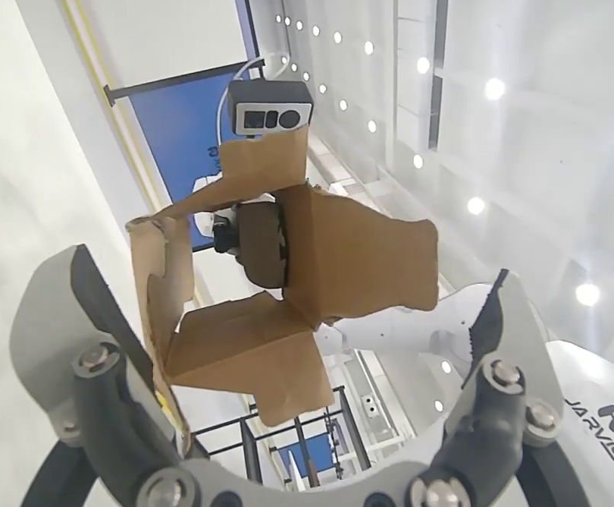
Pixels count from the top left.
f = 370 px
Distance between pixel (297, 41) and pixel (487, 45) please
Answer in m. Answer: 4.43
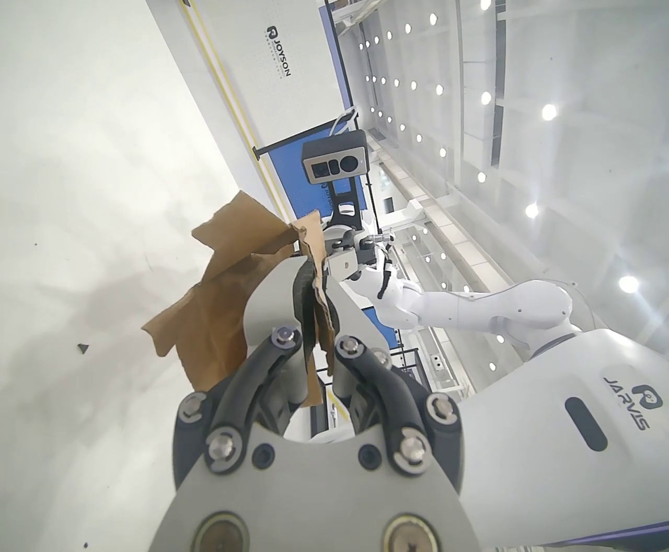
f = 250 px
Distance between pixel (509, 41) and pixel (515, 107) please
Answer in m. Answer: 0.98
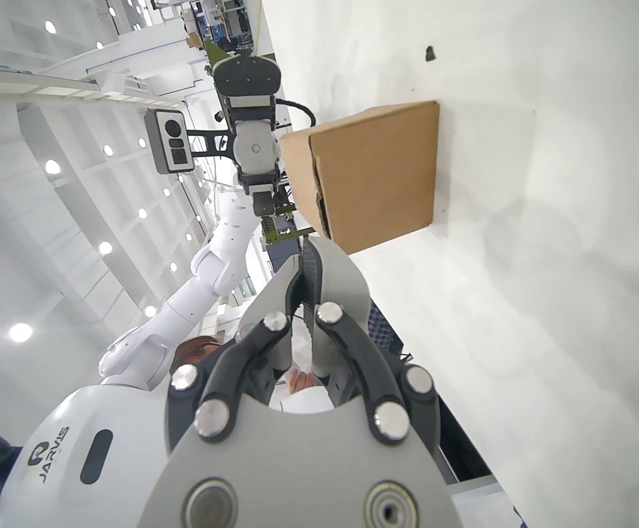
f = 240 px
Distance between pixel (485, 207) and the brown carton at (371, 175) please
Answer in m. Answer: 0.06
